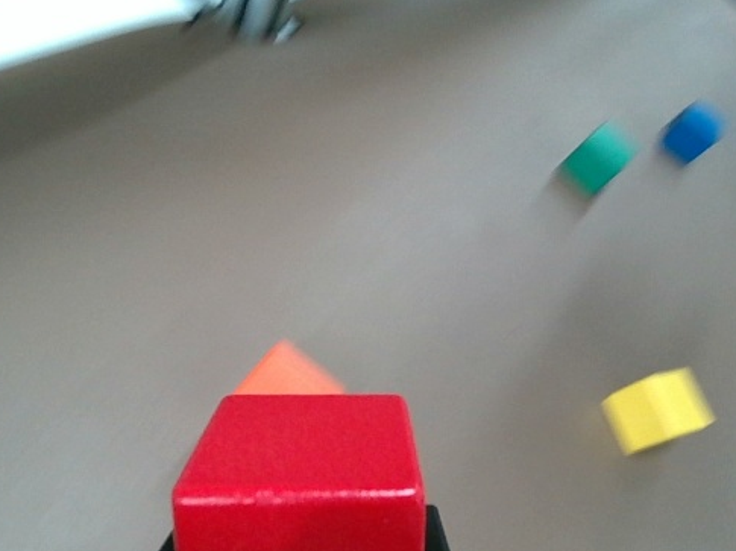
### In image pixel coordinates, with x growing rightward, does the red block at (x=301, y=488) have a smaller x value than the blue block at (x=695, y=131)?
yes

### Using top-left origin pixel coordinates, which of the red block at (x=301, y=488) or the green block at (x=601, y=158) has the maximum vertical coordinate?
the red block

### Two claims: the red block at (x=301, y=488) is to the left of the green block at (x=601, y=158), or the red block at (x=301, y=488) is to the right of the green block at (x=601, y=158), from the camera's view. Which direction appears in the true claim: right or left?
left

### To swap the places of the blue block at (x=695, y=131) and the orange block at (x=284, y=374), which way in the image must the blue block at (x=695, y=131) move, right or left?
left

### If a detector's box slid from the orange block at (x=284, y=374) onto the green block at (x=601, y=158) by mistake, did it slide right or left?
right

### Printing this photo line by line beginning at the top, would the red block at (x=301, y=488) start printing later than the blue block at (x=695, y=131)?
yes

